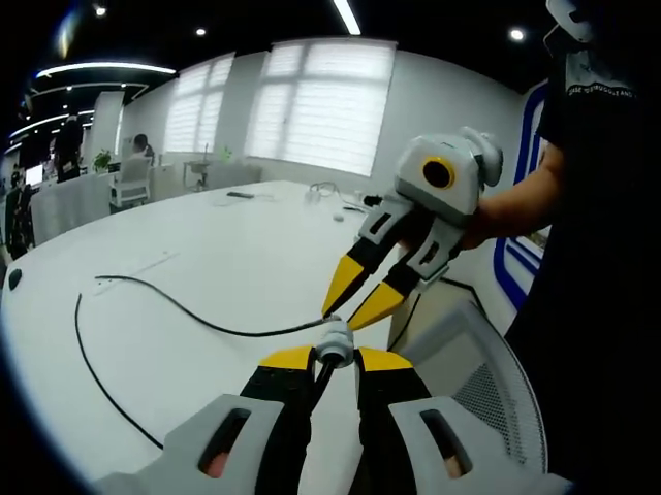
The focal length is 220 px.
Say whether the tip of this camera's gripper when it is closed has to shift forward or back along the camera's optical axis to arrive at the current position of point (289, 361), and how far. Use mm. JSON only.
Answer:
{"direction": "back", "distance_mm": 26}

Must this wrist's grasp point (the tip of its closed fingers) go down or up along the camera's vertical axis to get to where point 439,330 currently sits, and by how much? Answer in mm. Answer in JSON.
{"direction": "down", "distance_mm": 65}

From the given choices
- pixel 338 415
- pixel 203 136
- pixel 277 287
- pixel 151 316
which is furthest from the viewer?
pixel 203 136

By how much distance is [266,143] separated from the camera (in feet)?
8.463

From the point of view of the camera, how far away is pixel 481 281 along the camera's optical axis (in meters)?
2.119

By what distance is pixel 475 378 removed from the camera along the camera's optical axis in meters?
0.195

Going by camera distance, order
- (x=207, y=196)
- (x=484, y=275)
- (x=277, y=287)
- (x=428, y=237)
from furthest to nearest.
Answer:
(x=484, y=275) > (x=207, y=196) > (x=277, y=287) > (x=428, y=237)

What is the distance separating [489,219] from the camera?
8.46 inches

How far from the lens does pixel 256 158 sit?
267.9 centimetres

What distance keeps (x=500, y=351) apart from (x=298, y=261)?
53.4 centimetres

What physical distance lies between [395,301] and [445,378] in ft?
0.670

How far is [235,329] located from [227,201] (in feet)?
3.074

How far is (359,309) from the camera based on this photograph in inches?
6.10

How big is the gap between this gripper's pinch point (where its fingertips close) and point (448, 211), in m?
0.141

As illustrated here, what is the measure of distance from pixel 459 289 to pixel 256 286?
262.5 centimetres

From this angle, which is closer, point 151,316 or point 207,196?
point 151,316

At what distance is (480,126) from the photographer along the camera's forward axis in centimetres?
170.9

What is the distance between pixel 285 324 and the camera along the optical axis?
1.250ft

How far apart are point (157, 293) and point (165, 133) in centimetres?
482.6

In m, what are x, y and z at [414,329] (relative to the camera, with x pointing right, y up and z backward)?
(0.662, -0.651, -1.625)

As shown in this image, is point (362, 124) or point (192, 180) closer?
point (362, 124)

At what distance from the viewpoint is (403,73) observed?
177.9 centimetres

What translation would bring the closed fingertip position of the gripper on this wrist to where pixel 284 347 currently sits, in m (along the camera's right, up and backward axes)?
(-0.086, -0.102, -0.215)

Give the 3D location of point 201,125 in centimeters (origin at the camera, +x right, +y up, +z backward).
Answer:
(-224.7, 213.0, -275.7)

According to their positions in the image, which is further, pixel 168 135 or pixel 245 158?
pixel 168 135

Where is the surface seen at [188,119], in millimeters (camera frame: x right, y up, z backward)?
(-2670, 2411, -2791)

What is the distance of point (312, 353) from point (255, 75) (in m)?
3.564
